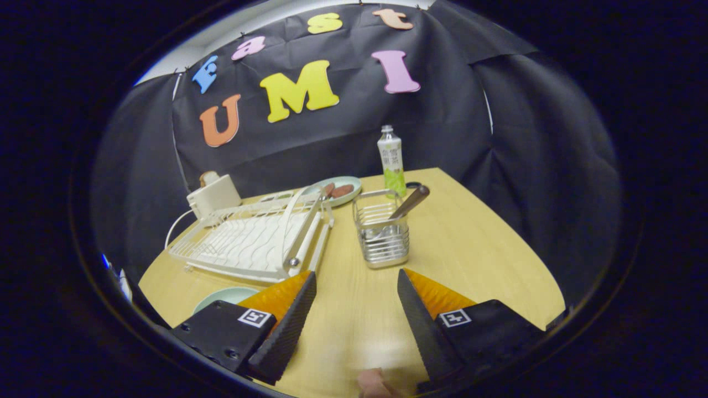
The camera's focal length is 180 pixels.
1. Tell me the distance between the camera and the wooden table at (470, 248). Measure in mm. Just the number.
245
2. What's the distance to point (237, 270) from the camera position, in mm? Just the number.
202
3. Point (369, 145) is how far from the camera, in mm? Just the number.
716
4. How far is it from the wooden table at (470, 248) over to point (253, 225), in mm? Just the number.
523
